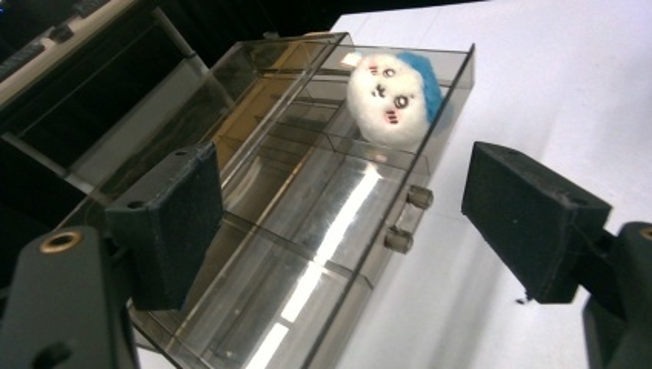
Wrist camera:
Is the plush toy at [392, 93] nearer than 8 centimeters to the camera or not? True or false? False
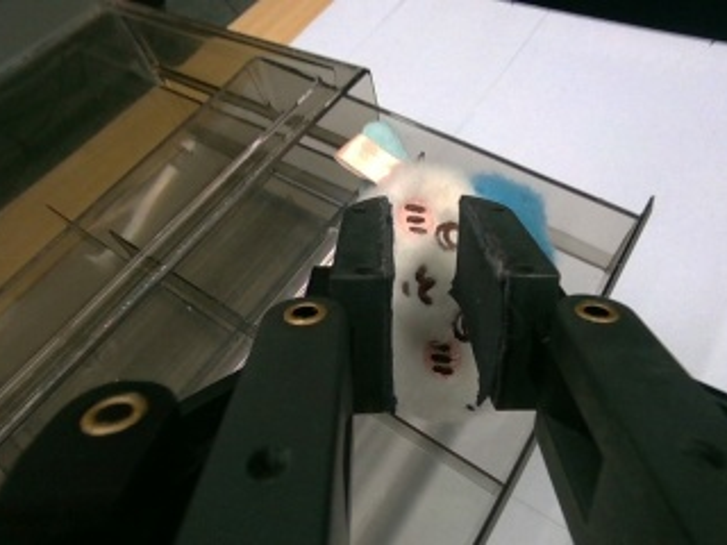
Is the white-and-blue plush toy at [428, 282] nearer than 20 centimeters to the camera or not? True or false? True
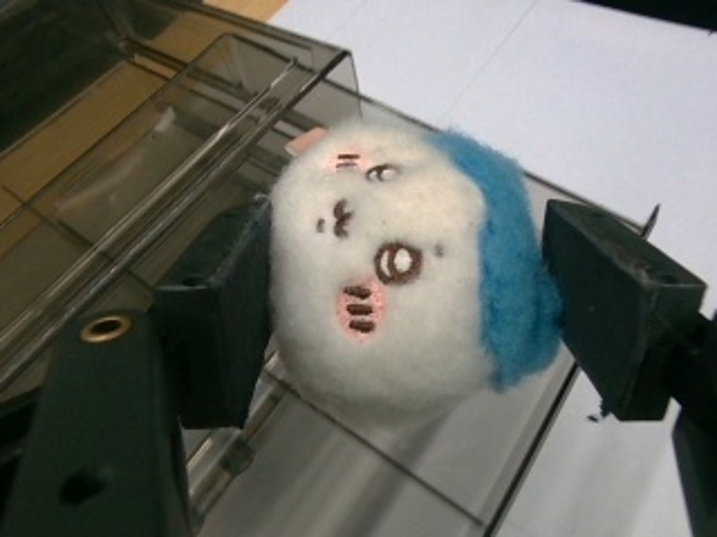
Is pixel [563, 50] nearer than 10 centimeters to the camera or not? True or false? False
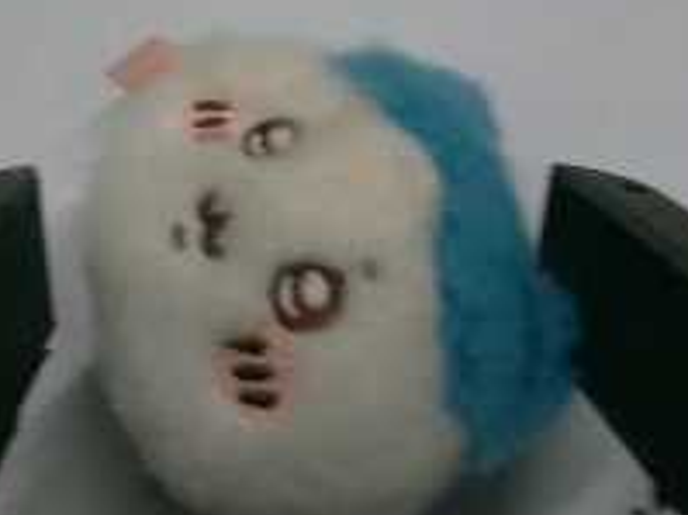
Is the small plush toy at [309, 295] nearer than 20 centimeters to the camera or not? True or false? True
